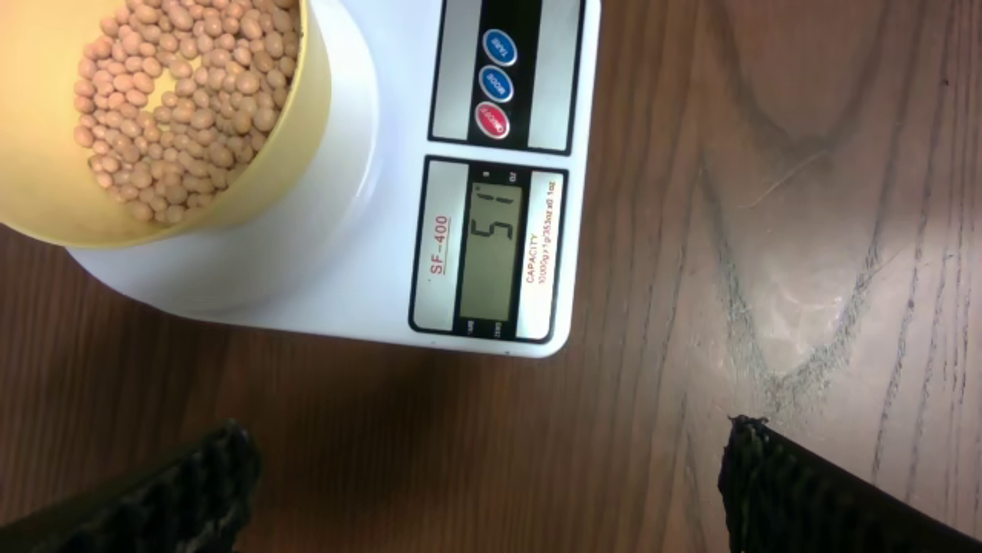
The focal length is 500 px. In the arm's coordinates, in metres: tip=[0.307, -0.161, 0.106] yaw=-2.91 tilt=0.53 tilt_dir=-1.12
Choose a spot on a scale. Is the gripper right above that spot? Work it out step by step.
Scale: pixel (410, 252)
Where the gripper would land: (526, 375)
Offset right in the picture: about -0.044 m
Offset up in the picture: about 0.049 m
Picture right, in the arm's axes = (cos(yaw), sin(yaw)) = (cos(-2.91), sin(-2.91)) = (-0.973, -0.230)
Picture up, in the arm's axes = (-sin(yaw), cos(yaw)) = (0.230, -0.973)
Move = offset right * picture right + offset up * picture up = -0.044 * (-0.973, -0.230) + 0.049 * (0.230, -0.973) = (0.054, -0.038) m
Target = tip + move = (0.307, -0.161) + (0.054, -0.038) = (0.361, -0.199) m
Length of the move = sqrt(0.054^2 + (-0.038)^2) = 0.066 m
Lined up (within 0.02 m)? 0.066 >= 0.02, so no
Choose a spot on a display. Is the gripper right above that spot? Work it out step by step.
Display: pixel (496, 198)
Where the gripper would land: (526, 375)
Offset right in the picture: about -0.011 m
Offset up in the picture: about 0.070 m
Picture right, in the arm's axes = (cos(yaw), sin(yaw)) = (cos(-2.91), sin(-2.91)) = (-0.973, -0.230)
Picture up, in the arm's axes = (-sin(yaw), cos(yaw)) = (0.230, -0.973)
Move = offset right * picture right + offset up * picture up = -0.011 * (-0.973, -0.230) + 0.070 * (0.230, -0.973) = (0.027, -0.066) m
Target = tip + move = (0.307, -0.161) + (0.027, -0.066) = (0.334, -0.227) m
Length of the move = sqrt(0.027^2 + (-0.066)^2) = 0.071 m
Lined up (within 0.02 m)? 0.071 >= 0.02, so no
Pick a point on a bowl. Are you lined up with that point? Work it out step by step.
Bowl: pixel (56, 206)
Where the gripper would land: (526, 375)
Offset right in the picture: about -0.150 m
Offset up in the picture: about 0.060 m
Picture right, in the arm's axes = (cos(yaw), sin(yaw)) = (cos(-2.91), sin(-2.91)) = (-0.973, -0.230)
Picture up, in the arm's axes = (-sin(yaw), cos(yaw)) = (0.230, -0.973)
Move = offset right * picture right + offset up * picture up = -0.150 * (-0.973, -0.230) + 0.060 * (0.230, -0.973) = (0.160, -0.024) m
Target = tip + move = (0.307, -0.161) + (0.160, -0.024) = (0.467, -0.185) m
Length of the move = sqrt(0.160^2 + (-0.024)^2) = 0.162 m
Lined up (within 0.02 m)? 0.162 >= 0.02, so no
